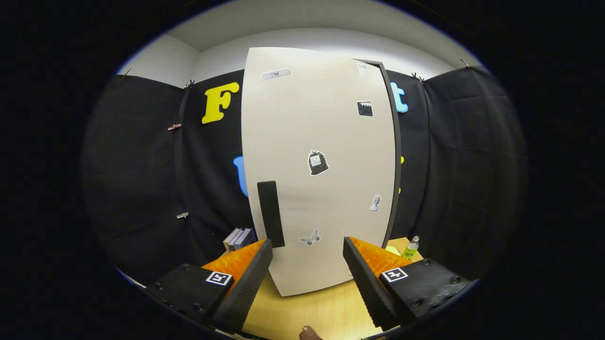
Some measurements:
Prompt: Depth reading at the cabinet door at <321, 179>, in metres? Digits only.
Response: 0.280

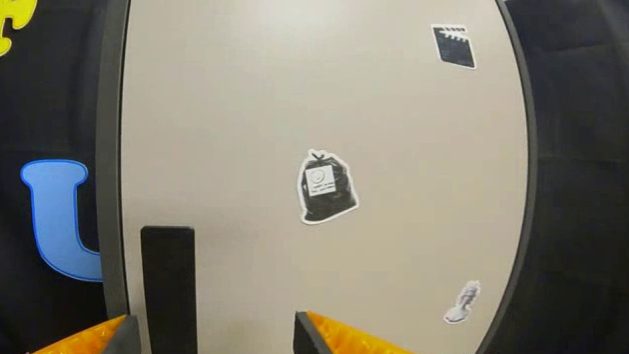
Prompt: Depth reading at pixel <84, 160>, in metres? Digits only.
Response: 0.513

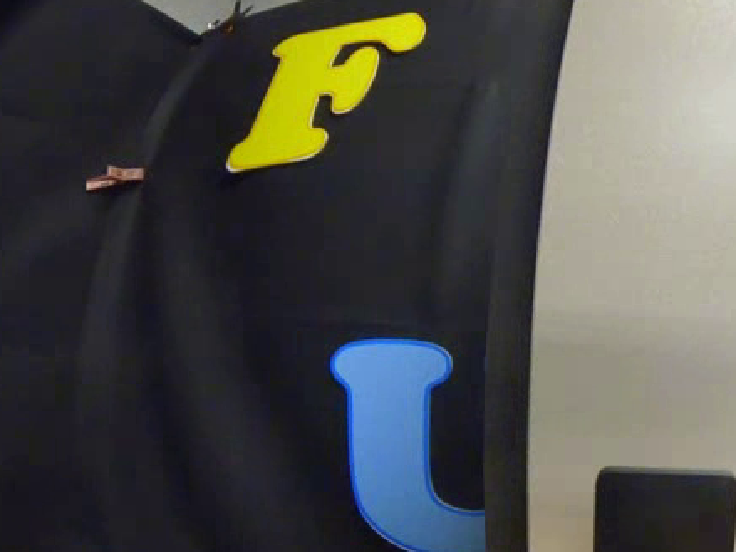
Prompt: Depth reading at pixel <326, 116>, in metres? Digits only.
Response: 0.778

